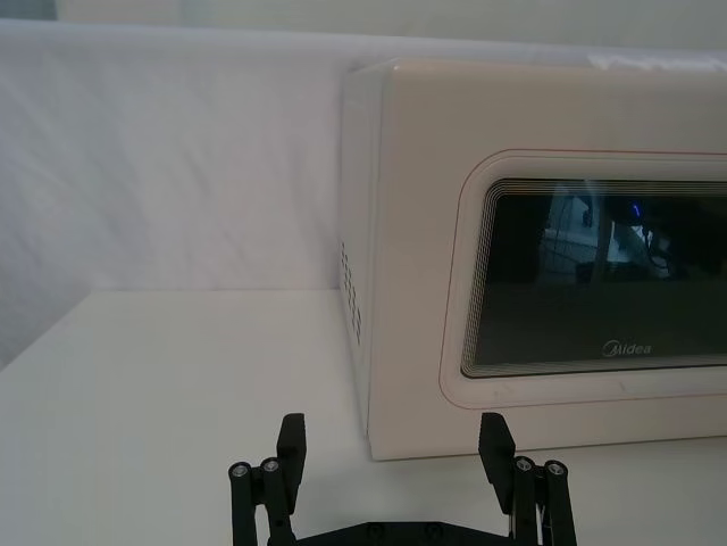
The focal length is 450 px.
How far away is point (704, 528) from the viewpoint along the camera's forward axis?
0.893 ft

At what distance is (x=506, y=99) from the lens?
0.693 ft

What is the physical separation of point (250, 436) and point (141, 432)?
0.269 feet

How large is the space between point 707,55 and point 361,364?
1.831 ft

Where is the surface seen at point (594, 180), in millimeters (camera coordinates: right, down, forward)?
(120, -49, 237)

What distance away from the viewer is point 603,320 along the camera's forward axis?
0.281m

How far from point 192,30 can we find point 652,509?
56.0 cm

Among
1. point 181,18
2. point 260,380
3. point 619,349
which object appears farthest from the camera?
point 181,18

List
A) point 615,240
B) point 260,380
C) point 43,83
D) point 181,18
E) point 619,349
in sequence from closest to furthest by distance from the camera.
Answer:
point 615,240, point 619,349, point 260,380, point 43,83, point 181,18

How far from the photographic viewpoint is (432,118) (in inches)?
8.32

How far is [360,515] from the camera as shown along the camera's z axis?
0.921ft

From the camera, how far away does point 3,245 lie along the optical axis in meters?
0.524

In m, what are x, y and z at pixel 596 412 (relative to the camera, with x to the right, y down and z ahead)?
(0.156, 0.095, 0.305)

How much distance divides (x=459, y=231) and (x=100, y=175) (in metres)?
0.449

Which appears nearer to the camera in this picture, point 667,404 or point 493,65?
point 493,65

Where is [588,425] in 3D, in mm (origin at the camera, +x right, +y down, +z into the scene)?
(153, 106, 310)

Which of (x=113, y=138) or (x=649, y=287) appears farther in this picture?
(x=113, y=138)

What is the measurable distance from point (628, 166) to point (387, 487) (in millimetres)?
245

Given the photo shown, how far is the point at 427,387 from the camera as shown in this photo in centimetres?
27.8

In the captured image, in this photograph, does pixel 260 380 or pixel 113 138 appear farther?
pixel 113 138

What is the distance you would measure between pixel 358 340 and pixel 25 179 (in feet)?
1.415

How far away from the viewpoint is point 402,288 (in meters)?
0.247

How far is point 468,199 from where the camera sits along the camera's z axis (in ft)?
0.757
